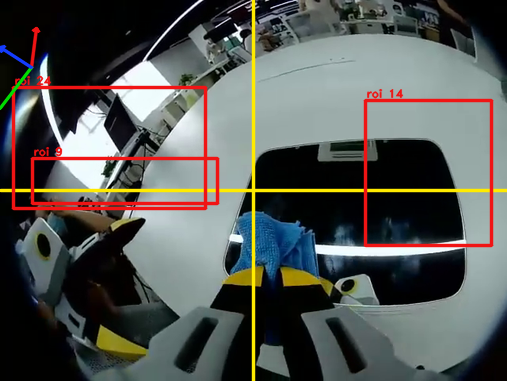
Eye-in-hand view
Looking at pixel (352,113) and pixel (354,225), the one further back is pixel (352,113).
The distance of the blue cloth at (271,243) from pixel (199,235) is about 13.2 cm.
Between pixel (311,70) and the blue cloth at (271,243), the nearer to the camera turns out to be the blue cloth at (271,243).
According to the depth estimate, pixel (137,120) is 327.9 cm from the camera.
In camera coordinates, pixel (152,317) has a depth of 14.0 cm.
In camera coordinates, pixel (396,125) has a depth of 14.4 cm.
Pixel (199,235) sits 20.5 cm from the camera.
